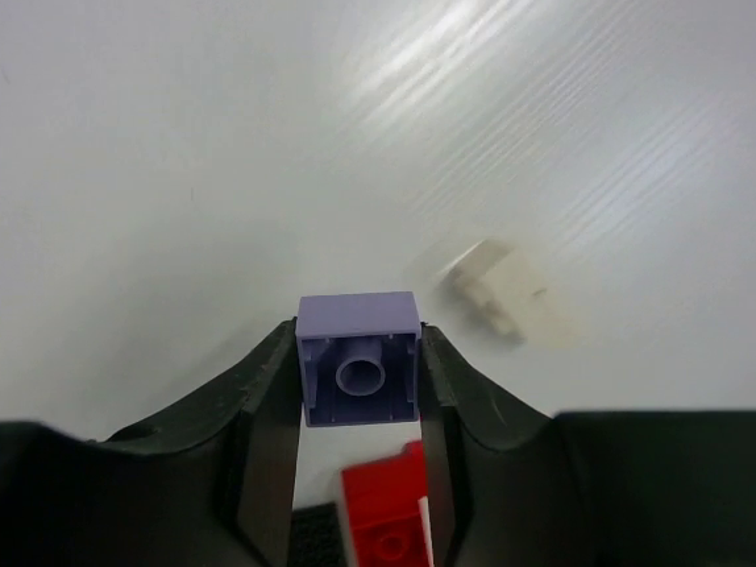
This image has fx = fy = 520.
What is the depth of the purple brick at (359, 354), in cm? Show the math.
Actual span ≈ 3.4 cm
Endpoints: (357, 295), (363, 424)
Span in the image = √((363 − 357)² + (424 − 295)²) = 129 px
Depth = focal length × actual span ÷ span in the image = 520 × 3.4 ÷ 129 = 13.7 cm
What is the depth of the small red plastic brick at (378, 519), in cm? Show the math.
Actual span ≈ 3.0 cm
Endpoints: (350, 524), (419, 514)
Span in the image = √((419 − 350)² + (524 − 514)²) = 70 px
Depth = focal length × actual span ÷ span in the image = 520 × 3.0 ÷ 70 = 22.3 cm
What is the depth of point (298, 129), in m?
0.207
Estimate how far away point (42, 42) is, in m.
0.189
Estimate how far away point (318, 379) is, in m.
0.134
